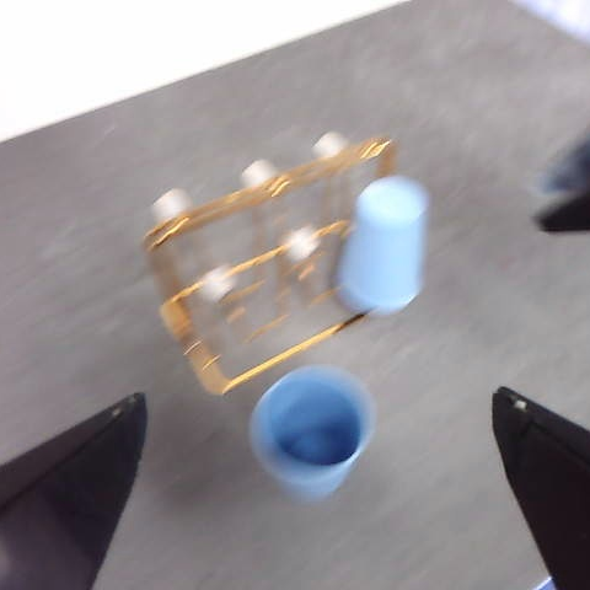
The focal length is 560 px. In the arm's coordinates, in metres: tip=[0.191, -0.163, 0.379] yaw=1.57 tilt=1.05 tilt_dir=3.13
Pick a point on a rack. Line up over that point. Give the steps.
Rack: at (208, 214)
Going straight down, the gripper lands: below the image
Error right in the image ~ -0.093 m
Error up in the image ~ 0.298 m
Image right, in the arm's axes = (cos(yaw), sin(yaw)) = (cos(1.57), sin(1.57)) = (0.001, 1.000)
Image up, in the arm's axes = (-sin(yaw), cos(yaw)) = (-1.000, 0.001)
Move = error right * image right + error up * image up = -0.093 * (0.001, 1.000) + 0.298 * (-1.000, 0.001) = (-0.298, -0.093) m
New position = tip + move = (0.191, -0.163) + (-0.298, -0.093) = (-0.107, -0.256) m
Distance to move = sqrt((-0.298)**2 + (-0.093)**2) = 0.312 m
Already lined up (within 0.02 m)? 0.312 >= 0.02, so no
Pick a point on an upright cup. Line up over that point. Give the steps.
Upright cup: at (312, 429)
Going straight down, the gripper lands: below the image
Error right in the image ~ -0.001 m
Error up in the image ~ 0.159 m
Image right, in the arm's axes = (cos(yaw), sin(yaw)) = (cos(1.57), sin(1.57)) = (0.001, 1.000)
Image up, in the arm's axes = (-sin(yaw), cos(yaw)) = (-1.000, 0.001)
Move = error right * image right + error up * image up = -0.001 * (0.001, 1.000) + 0.159 * (-1.000, 0.001) = (-0.159, -0.001) m
New position = tip + move = (0.191, -0.163) + (-0.159, -0.001) = (0.032, -0.164) m
Distance to move = sqrt((-0.159)**2 + (-0.001)**2) = 0.159 m
Already lined up (within 0.02 m)? 0.159 >= 0.02, so no
